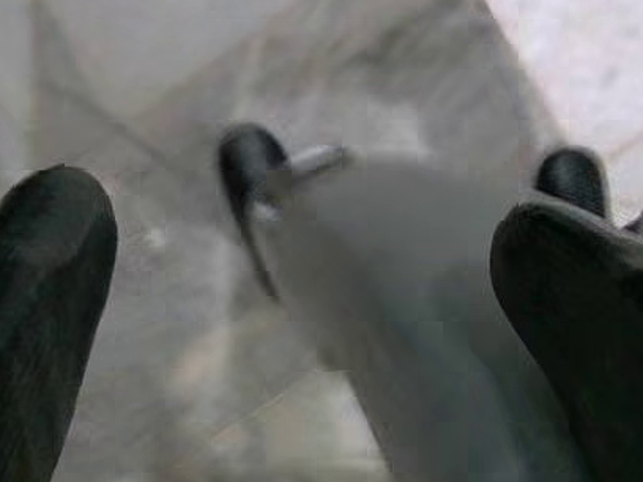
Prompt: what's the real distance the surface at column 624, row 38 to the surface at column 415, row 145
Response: 231 mm.

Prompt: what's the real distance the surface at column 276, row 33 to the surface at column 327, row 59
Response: 53 mm.

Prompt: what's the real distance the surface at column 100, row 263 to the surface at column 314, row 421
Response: 594 mm.

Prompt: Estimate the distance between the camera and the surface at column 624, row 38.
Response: 630 mm.

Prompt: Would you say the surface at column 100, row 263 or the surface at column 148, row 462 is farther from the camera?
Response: The surface at column 148, row 462.

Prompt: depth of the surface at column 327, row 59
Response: 592 mm.

